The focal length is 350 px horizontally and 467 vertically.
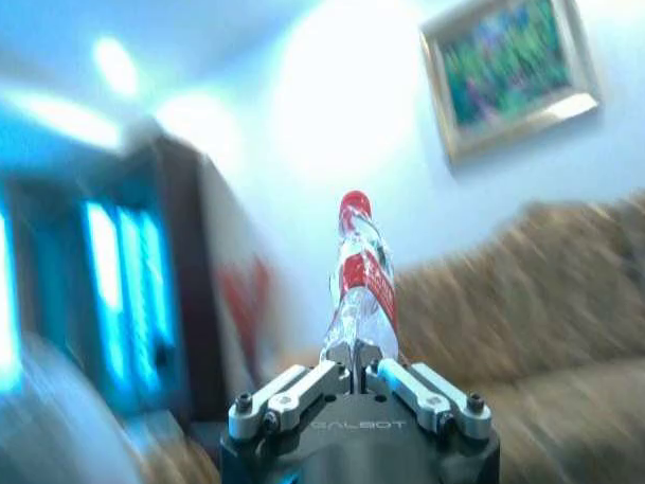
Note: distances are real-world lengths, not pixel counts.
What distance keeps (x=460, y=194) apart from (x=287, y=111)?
125.5 centimetres

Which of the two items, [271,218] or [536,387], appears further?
[271,218]

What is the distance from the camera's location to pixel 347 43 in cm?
229.7

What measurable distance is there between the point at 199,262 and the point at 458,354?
1800 millimetres

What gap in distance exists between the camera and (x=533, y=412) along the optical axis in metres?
1.186

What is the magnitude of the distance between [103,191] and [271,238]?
1.282m

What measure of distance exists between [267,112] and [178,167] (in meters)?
0.706

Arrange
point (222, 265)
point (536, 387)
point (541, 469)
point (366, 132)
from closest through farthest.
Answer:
point (541, 469)
point (536, 387)
point (366, 132)
point (222, 265)

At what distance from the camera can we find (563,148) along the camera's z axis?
1797mm

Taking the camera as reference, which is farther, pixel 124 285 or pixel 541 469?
pixel 124 285

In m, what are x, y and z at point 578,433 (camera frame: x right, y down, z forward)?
(0.734, 0.412, 0.959)

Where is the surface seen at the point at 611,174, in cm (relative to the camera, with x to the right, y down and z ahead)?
(147.4, -25.9, 170.5)

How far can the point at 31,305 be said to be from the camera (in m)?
2.899

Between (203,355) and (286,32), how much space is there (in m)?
1.819

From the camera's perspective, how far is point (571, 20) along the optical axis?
1.775m

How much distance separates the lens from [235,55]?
2615 millimetres

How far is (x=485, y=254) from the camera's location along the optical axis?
170.3 cm

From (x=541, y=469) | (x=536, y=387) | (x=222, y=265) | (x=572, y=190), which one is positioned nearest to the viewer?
(x=541, y=469)

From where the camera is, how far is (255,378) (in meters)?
2.257

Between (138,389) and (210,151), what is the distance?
4.578ft

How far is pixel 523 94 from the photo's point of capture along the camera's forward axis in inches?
73.88

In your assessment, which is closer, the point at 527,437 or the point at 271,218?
the point at 527,437

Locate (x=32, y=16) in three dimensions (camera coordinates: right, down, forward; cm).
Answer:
(-170.9, -99.5, 203.9)
